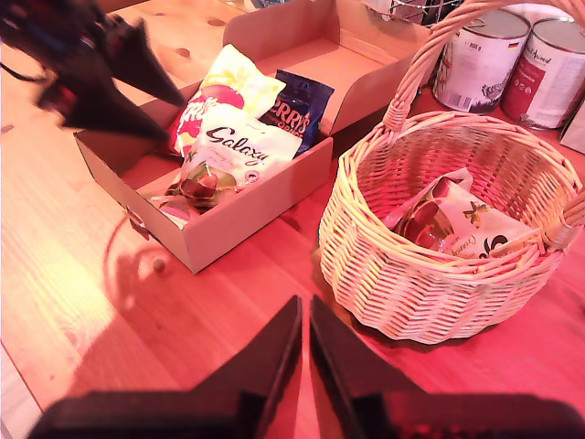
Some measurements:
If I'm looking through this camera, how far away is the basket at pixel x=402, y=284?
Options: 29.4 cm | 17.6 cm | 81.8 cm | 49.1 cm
29.4 cm
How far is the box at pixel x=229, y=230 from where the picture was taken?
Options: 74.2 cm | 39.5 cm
39.5 cm
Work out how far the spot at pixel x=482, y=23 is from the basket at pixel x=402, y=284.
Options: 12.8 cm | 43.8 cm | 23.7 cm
43.8 cm
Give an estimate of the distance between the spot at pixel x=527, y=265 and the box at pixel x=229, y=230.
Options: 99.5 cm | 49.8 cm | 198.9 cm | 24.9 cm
24.9 cm
